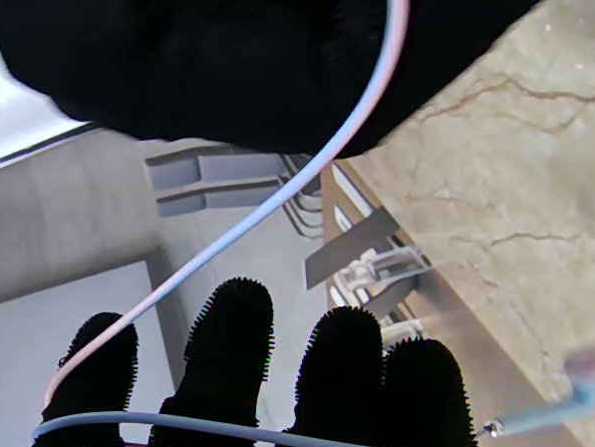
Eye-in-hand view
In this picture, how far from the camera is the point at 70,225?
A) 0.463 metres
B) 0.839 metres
B
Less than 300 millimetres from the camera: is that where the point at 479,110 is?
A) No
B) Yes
A
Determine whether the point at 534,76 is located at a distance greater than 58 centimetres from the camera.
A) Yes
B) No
B
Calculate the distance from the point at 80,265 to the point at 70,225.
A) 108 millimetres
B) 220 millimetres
A
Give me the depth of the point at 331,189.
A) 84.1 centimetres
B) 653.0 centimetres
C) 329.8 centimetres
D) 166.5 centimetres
A
